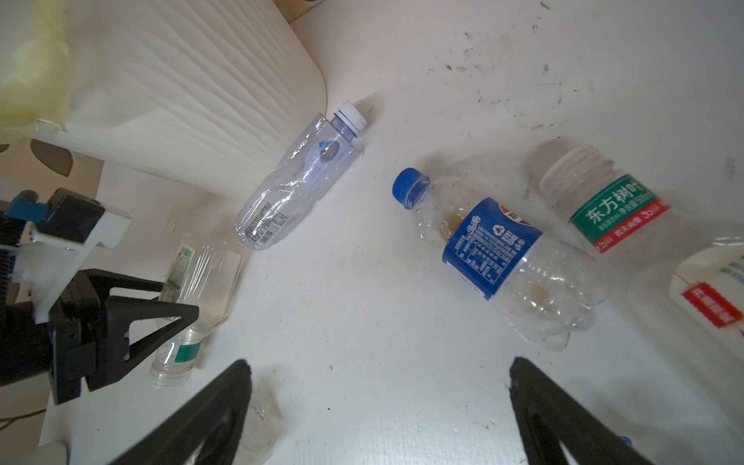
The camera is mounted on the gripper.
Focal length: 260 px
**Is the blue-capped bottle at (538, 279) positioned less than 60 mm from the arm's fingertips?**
no

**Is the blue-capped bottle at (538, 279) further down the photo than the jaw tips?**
no

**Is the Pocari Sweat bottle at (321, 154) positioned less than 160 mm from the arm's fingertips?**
no

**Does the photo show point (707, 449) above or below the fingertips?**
below

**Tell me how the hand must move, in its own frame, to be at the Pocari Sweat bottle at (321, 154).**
left 60 mm, up 32 mm and forward 207 mm

